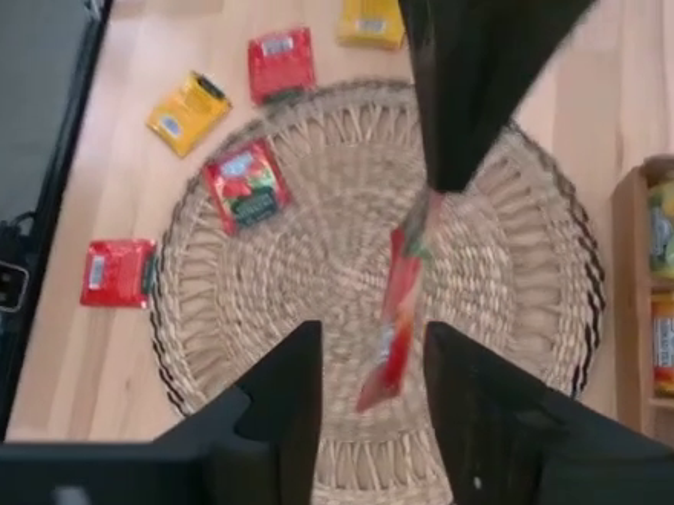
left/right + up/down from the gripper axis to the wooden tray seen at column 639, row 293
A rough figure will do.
right: 8 in / down: 3 in
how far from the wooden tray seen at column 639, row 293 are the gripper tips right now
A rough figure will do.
12 in
